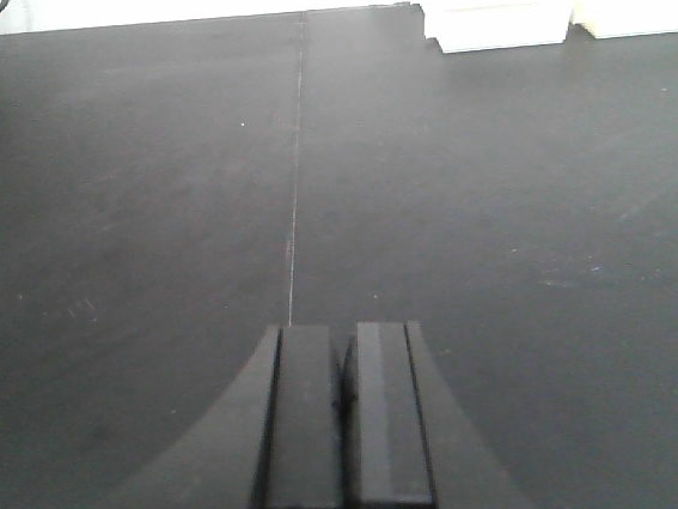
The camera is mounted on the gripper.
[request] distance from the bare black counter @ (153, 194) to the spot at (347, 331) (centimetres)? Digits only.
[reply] 20.2
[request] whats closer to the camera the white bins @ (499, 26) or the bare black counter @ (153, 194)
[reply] bare black counter
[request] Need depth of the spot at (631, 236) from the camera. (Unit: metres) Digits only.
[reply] 0.355
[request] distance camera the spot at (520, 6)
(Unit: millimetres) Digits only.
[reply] 572
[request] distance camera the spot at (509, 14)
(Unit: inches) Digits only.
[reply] 22.9
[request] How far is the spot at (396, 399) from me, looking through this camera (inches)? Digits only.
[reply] 3.6
